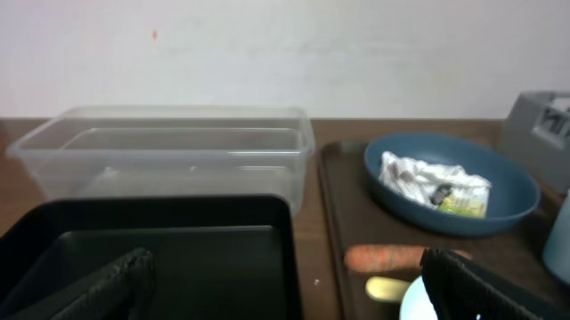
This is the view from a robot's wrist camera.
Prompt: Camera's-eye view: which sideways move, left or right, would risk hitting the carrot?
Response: right

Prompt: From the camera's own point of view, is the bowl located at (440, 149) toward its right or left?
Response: right

